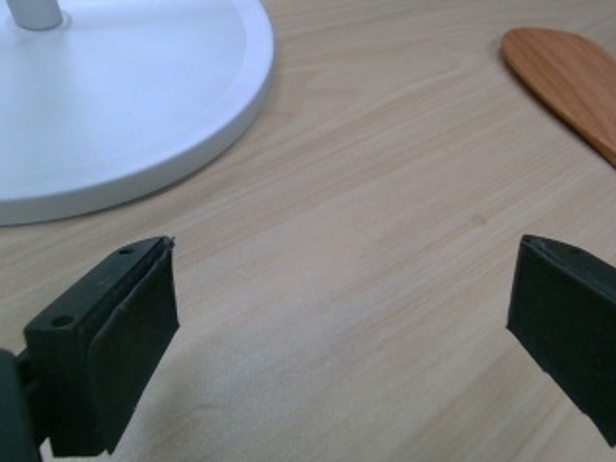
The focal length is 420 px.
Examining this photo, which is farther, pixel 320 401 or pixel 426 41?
pixel 426 41

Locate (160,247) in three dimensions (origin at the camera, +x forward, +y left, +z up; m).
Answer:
(0.089, 0.032, -0.004)

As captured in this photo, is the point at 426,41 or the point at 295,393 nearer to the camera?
the point at 295,393

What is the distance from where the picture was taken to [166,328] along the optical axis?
0.09 metres

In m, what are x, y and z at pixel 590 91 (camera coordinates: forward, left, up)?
(0.237, -0.160, 0.079)

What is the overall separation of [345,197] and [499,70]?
0.15 meters

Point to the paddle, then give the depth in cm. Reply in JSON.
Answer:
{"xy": [613, 124], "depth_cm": 22.3}

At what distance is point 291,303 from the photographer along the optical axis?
0.456ft

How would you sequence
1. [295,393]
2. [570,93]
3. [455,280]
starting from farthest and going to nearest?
[570,93]
[455,280]
[295,393]

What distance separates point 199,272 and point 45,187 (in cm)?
5.7

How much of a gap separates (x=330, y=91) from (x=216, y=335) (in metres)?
0.13

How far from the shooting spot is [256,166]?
170 millimetres

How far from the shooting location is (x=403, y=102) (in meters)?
0.21

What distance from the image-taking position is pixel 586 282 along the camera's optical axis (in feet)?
0.24

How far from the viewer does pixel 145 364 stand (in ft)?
0.26

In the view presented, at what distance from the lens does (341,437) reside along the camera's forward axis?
118mm

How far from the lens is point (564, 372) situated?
7.9 centimetres

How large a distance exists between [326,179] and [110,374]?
12.2cm
